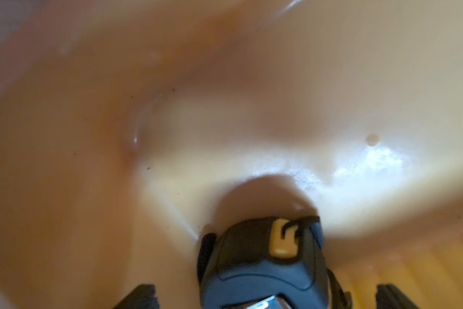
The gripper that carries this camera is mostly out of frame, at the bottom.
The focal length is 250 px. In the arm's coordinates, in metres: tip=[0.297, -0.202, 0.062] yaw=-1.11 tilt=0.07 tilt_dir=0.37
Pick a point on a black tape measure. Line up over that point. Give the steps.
Black tape measure: at (261, 259)
Going straight down, the gripper lands at: (260, 270)
Error right in the picture: about 0.000 m
Error up in the picture: about 0.003 m
Picture right, in the arm's axes = (cos(yaw), sin(yaw)) = (cos(-1.11), sin(-1.11)) = (0.445, -0.896)
Picture up, in the arm's axes = (-sin(yaw), cos(yaw)) = (0.896, 0.445)
Move = error right * picture right + error up * picture up = 0.000 * (0.445, -0.896) + 0.003 * (0.896, 0.445) = (0.003, 0.001) m
Goal = tip + move = (0.297, -0.202) + (0.003, 0.001) = (0.300, -0.201) m
Distance to move = sqrt(0.003^2 + 0.001^2) = 0.003 m
Lined up to begin with (within 0.02 m)? 0.003 < 0.02, so yes
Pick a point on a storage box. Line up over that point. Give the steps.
Storage box: at (443, 92)
Going straight down, the gripper lands at: (260, 270)
Error right in the picture: about 0.079 m
Error up in the picture: about 0.065 m
Picture right, in the arm's axes = (cos(yaw), sin(yaw)) = (cos(-1.11), sin(-1.11)) = (0.445, -0.896)
Picture up, in the arm's axes = (-sin(yaw), cos(yaw)) = (0.896, 0.445)
Move = error right * picture right + error up * picture up = 0.079 * (0.445, -0.896) + 0.065 * (0.896, 0.445) = (0.093, -0.042) m
Goal = tip + move = (0.297, -0.202) + (0.093, -0.042) = (0.390, -0.244) m
Distance to move = sqrt(0.093^2 + (-0.042)^2) = 0.102 m
Lined up to begin with (within 0.02 m)? 0.102 >= 0.02, so no
